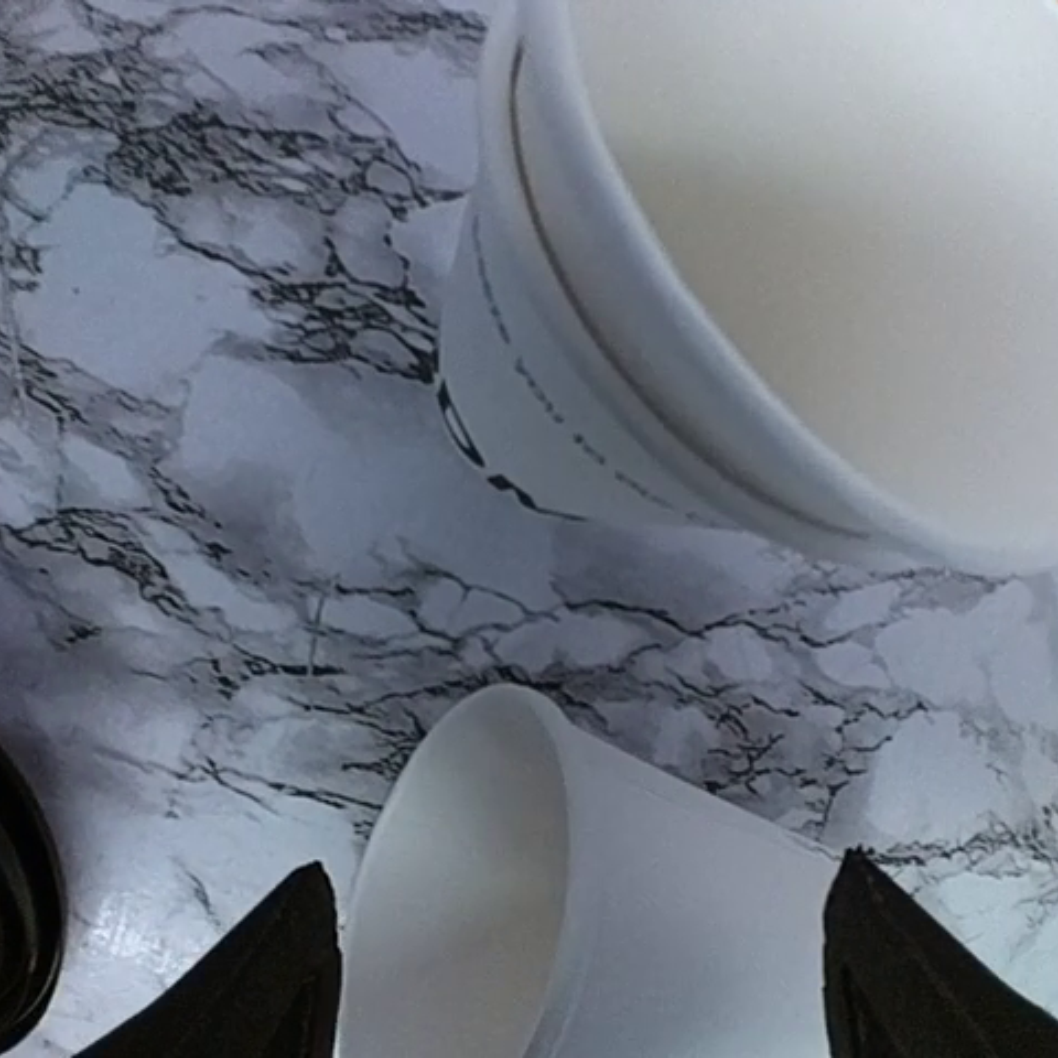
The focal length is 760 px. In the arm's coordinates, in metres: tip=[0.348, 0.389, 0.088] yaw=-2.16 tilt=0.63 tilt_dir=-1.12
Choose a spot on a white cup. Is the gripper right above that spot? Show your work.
White cup: at (697, 953)
Spot straight below the gripper: (582, 908)
Offset right in the image: about 0.017 m
Offset up in the image: about -0.010 m
Image right, in the arm's axes = (cos(yaw), sin(yaw)) = (cos(-2.16), sin(-2.16)) = (-0.556, -0.831)
Image up, in the arm's axes = (-sin(yaw), cos(yaw)) = (0.831, -0.556)
Move = offset right * image right + offset up * image up = 0.017 * (-0.556, -0.831) + (-0.010) * (0.831, -0.556) = (-0.018, -0.009) m
New position = tip + move = (0.348, 0.389) + (-0.018, -0.009) = (0.330, 0.380) m
Distance to move = sqrt((-0.018)^2 + (-0.009)^2) = 0.02012 m
Lined up (within 0.02 m)? 0.02012 >= 0.02, so no
